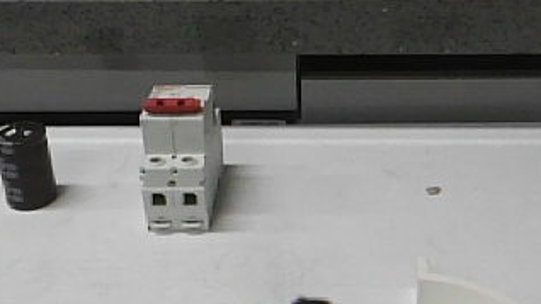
Operator: What would a ruler say the small dark cylinder is, lengthwise?
A. 16 cm
B. 5 cm
C. 8 cm
D. 11 cm
Robot: B.
Operator: What is the depth value of the small dark cylinder?
A. 105 cm
B. 48 cm
Robot: B.
